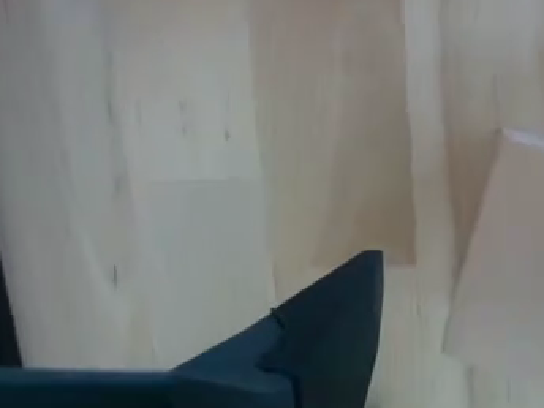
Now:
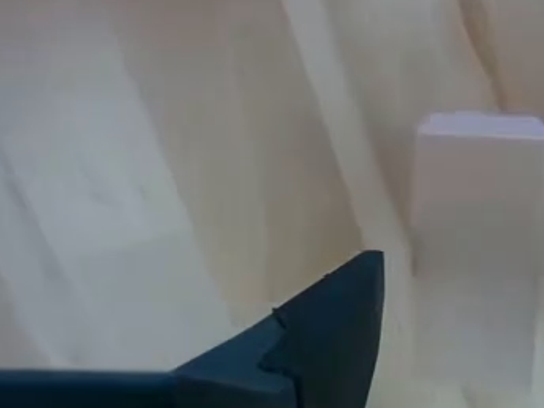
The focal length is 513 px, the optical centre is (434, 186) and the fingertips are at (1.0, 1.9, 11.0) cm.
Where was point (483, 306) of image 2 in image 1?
[524, 301]
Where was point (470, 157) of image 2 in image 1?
out of view
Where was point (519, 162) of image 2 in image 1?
out of view
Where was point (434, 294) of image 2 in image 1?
[474, 288]
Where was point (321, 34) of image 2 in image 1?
[428, 35]
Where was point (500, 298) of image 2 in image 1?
[541, 297]
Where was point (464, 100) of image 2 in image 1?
[535, 122]
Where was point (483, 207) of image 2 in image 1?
out of view
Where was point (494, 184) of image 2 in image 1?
out of view
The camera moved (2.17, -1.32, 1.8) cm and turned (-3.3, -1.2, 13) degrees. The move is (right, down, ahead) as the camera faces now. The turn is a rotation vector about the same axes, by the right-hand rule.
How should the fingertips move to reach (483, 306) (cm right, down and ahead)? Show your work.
Same point in image 1: (524, 301)
Lens distortion: small
With the camera's turn undone = (524, 301) rotated by (3.3, 1.2, -13) degrees = (554, 247)
Disparity in x = 554 − 483 = 71 px
Pixels from centre = 554 − 434 = 120 px
Depth = (focal length × move right − pixels from centre × move ahead) ÷ disparity = (513 × 2.17 − 120 × 1.8) ÷ 71 = (1113.21 − 216) ÷ 71 = 897.21 ÷ 71 = 12.6 cm
Right of the camera = (x − centre x) × depth ÷ focal length = (483 − 434) × 12.6 ÷ 513 = 1.2 cm
Down from the camera = (y − centre y) × depth ÷ focal length = (306 − 186) × 12.6 ÷ 513 = 2.9 cm
From the fingertips = (right, down, depth) − fingertips = (1.2, 2.9, 12.6) − (1.0, 1.9, 11.0) = (0.2, 1.0, 1.6) cm
If I closed now, would that point be between the fingertips? maybe
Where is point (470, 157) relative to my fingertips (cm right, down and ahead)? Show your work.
Same point in image 1: out of view, so can't triangulate
Depth ≈ 11.8 cm
Right of the camera = (x − centre x) × depth ÷ focal length = (470 − 434) × 11.8 ÷ 513 = 0.8 cm
Down from the camera = (y − centre y) × depth ÷ focal length = (157 − 186) × 11.8 ÷ 513 = -0.7 cm
From the fingertips = (right, down, depth) − fingertips = (0.8, -0.7, 11.8) − (1.0, 1.9, 11.0) = (-0.2, -2.6, 0.8) cm
If I closed now, would that point be between the fingertips? no
